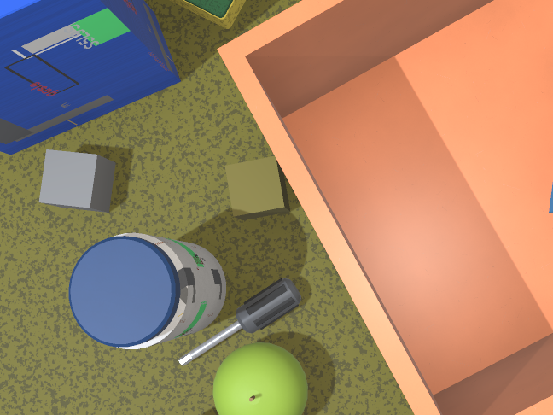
Which is at a greater distance from the camera, the jar near <145, 290> or the screwdriver near <254, 314>?
A) the jar
B) the screwdriver
Answer:
B
Of the surface at <78, 342> and the surface at <265, 399>, which has the smaller depth?
A) the surface at <265, 399>
B) the surface at <78, 342>
Answer:
A
camera to the cube near <257, 189> distance pls
A) 22 inches
B) 15 inches
Answer:
A
Please report the distance between the lens and the surface at <456, 368>.
A) 22 inches
B) 8 inches
C) 13 inches
D) 5 inches
Answer:
A
What distance is the surface at <347, 348> from the camera at?
A) 16 inches
B) 46 inches
C) 32 inches
D) 22 inches
Answer:
D
I'd like the distance from the camera to the surface at <307, 120>.
A) 12 inches
B) 7 inches
C) 23 inches
Answer:
C
What depth does the camera see the surface at <206, 299> at?
A) 36 inches
B) 20 inches
C) 11 inches
Answer:
B
What is the true 3D distance from the screwdriver near <254, 314> to the jar near <145, 290>?
A) 5 inches
B) 8 inches
C) 3 inches
Answer:
A
